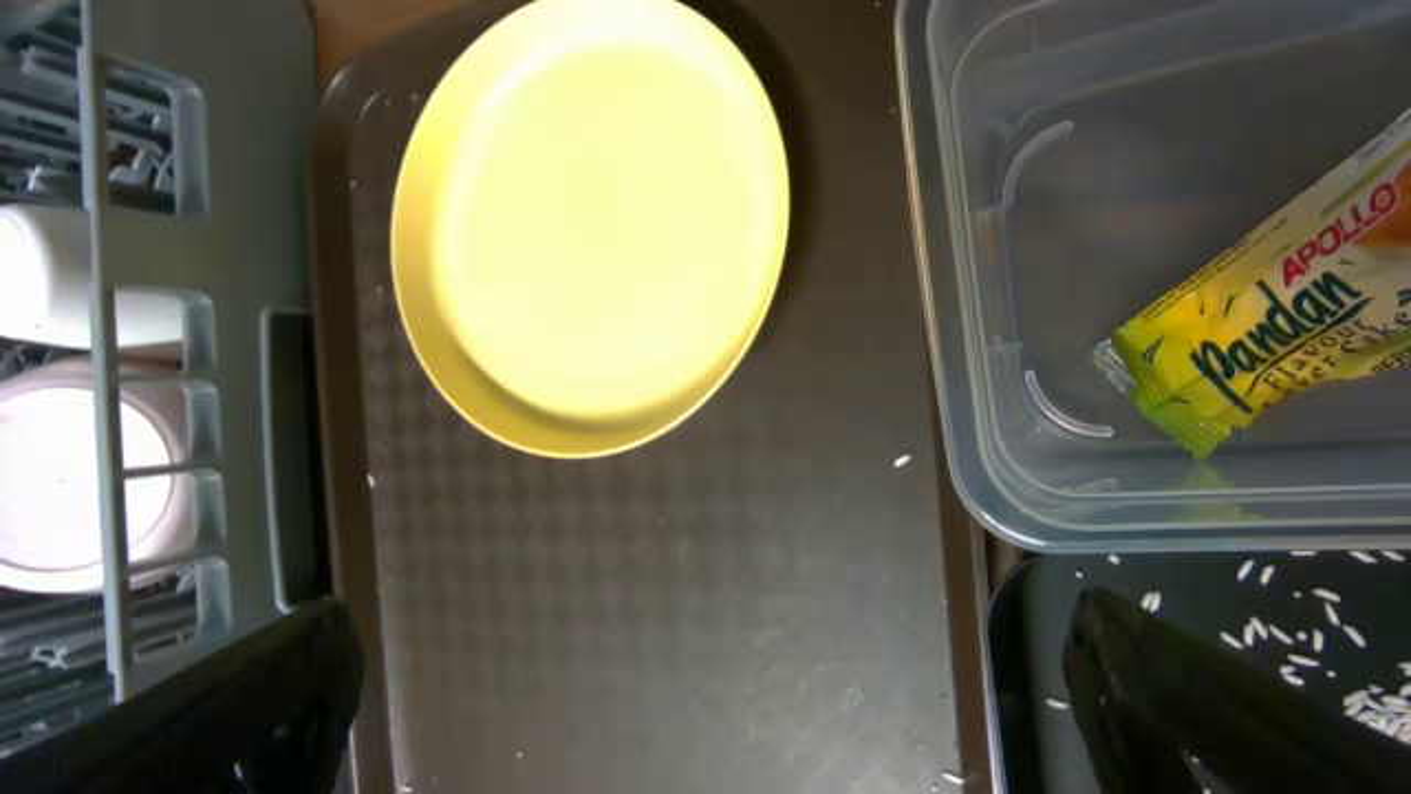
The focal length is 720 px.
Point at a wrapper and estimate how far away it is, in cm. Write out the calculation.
Location: (1268, 298)
Edges: (1251, 234), (1357, 375)
Size in the image = sqrt((1357 - 1251)^2 + (375 - 234)^2) = 176 px
Actual size ≈ 4.5 cm
Distance from the camera = focal length * actual size / size in the image = 720 * 4.5 / 176 = 18.4 cm
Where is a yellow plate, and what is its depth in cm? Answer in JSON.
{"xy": [589, 221], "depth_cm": 29.9}
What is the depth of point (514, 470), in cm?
32.1
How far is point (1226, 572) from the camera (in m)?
0.21
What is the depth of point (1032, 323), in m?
0.23
